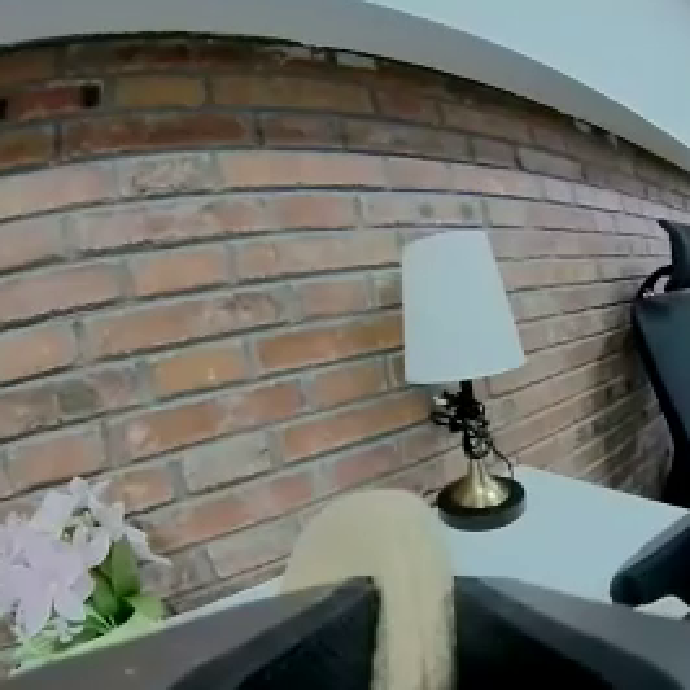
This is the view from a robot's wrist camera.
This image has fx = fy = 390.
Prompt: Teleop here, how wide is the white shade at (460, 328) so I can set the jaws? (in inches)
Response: The physical width of the white shade at (460, 328) comes out to 4.9 in.

